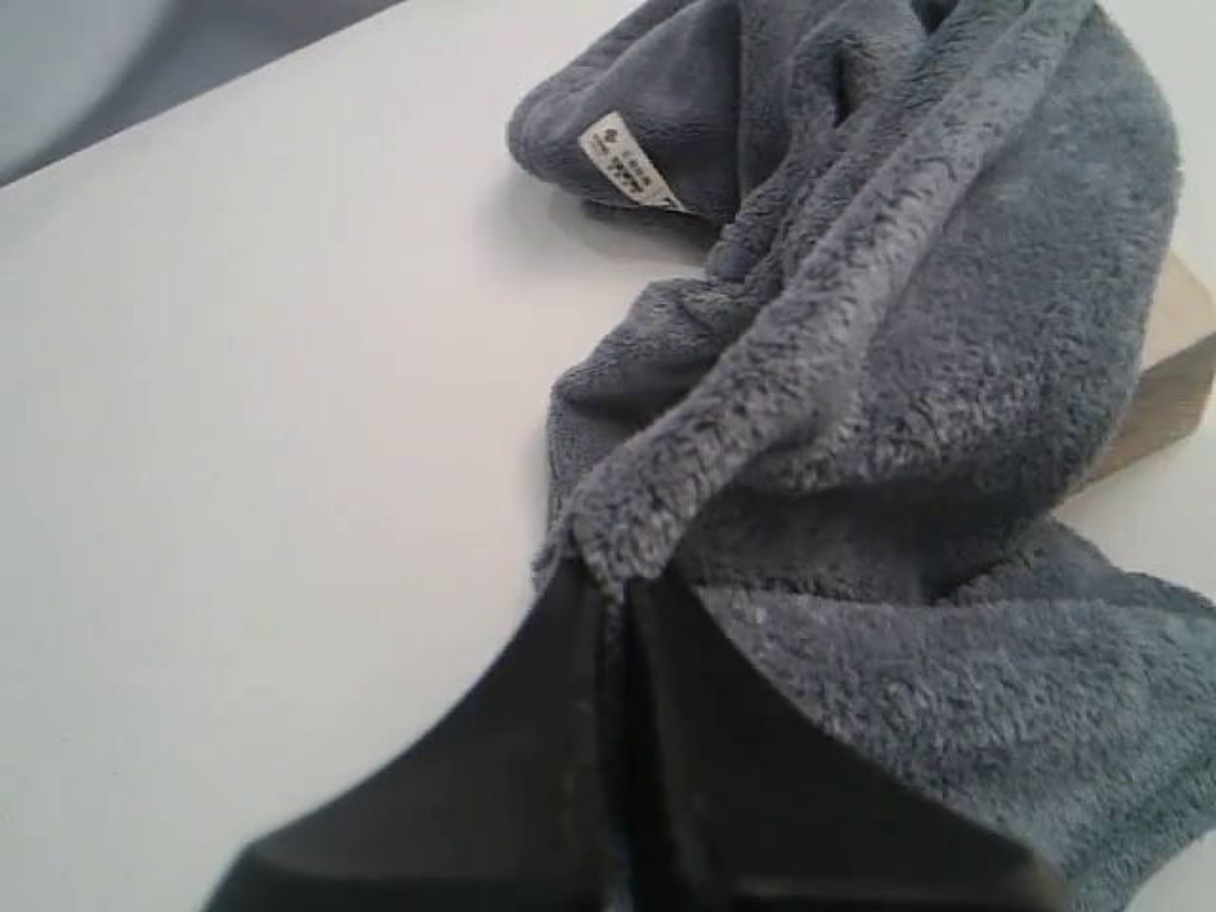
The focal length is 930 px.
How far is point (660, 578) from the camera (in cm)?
10.8
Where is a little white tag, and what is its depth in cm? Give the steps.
Pixel: (605, 141)
Edges: (596, 124), (652, 205)
Apparent size = √((652 - 596)² + (205 - 124)²) = 98 px
Actual size ≈ 3.8 cm
Depth = focal length · actual size / apparent size = 930 · 3.8 / 98 = 36.1 cm
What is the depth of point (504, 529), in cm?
38.6
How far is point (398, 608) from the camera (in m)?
0.397
